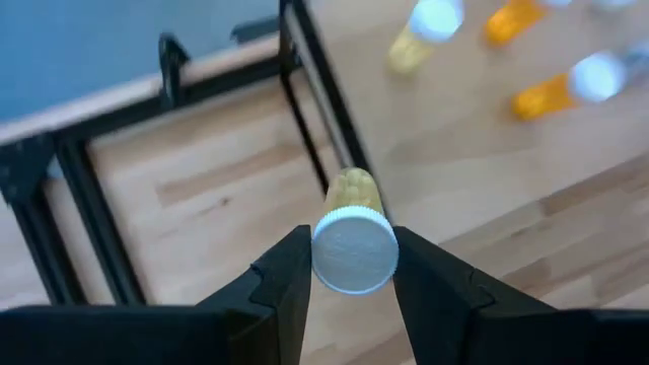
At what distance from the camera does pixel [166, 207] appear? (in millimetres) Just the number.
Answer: 351
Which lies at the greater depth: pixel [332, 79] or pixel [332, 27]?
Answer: pixel [332, 27]
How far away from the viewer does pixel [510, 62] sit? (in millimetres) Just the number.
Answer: 246
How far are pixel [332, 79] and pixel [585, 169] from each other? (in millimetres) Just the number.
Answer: 209
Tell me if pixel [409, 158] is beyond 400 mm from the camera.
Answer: no
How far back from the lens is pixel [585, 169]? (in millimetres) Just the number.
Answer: 250
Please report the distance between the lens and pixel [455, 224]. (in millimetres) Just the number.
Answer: 236
